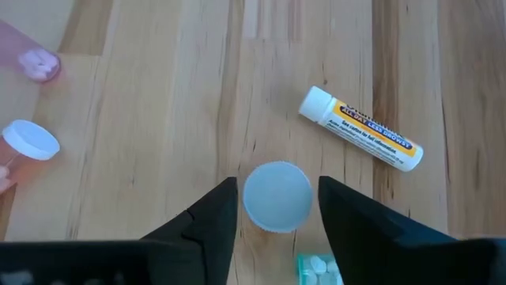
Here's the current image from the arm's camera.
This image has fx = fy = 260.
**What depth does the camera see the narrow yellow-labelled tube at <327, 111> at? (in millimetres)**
Depth: 144 millimetres.

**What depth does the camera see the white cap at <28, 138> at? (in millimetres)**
Depth: 140 millimetres.

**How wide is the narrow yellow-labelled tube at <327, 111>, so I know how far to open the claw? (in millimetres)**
Maybe 17 millimetres.

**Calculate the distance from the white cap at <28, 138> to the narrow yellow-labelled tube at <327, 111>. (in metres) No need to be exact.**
Straight line: 0.17 metres.

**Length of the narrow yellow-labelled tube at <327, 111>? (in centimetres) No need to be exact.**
Best guess, 7 centimetres.

